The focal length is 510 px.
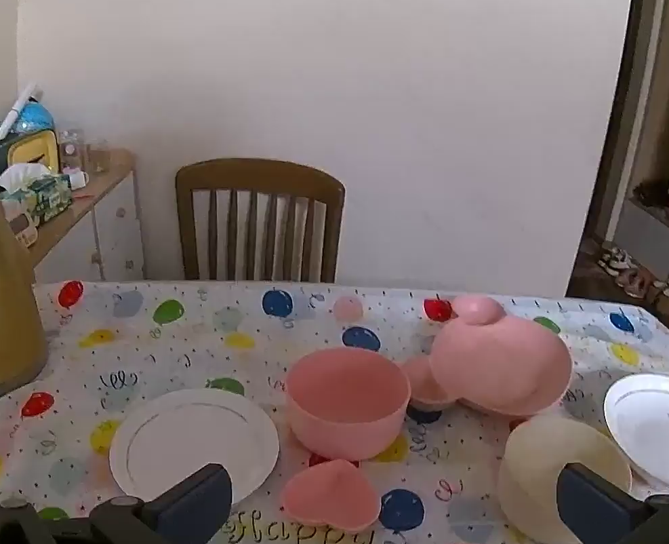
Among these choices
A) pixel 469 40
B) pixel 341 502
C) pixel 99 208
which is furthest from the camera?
pixel 469 40

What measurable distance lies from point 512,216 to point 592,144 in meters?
0.327

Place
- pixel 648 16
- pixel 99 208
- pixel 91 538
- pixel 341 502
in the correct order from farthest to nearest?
1. pixel 648 16
2. pixel 99 208
3. pixel 341 502
4. pixel 91 538

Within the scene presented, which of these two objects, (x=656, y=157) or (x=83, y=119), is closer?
(x=83, y=119)

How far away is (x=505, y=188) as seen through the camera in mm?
1361

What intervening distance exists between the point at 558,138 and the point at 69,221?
4.036 ft

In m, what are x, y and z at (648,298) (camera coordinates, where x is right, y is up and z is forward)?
(1.737, -0.096, 2.446)

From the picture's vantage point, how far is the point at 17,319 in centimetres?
48.3

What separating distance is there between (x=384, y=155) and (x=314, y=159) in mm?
181

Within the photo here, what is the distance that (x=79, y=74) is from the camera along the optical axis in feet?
3.763

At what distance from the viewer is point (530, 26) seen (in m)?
1.162

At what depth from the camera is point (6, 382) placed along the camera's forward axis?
0.467 meters

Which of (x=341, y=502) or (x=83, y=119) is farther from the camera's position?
(x=83, y=119)

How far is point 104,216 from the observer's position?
1056 mm

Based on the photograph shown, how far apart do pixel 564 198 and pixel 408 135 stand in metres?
0.507

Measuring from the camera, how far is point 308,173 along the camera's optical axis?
1203 mm

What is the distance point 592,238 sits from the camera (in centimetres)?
311.8

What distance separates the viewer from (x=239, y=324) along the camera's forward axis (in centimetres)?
61.7

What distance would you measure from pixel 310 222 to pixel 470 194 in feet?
1.492

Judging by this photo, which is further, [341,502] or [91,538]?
[341,502]

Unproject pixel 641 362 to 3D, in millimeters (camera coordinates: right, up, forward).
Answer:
(415, -113, 590)

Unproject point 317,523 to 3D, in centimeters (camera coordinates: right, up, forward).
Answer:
(-1.6, -18.7, 35.0)

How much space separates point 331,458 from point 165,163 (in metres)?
1.065
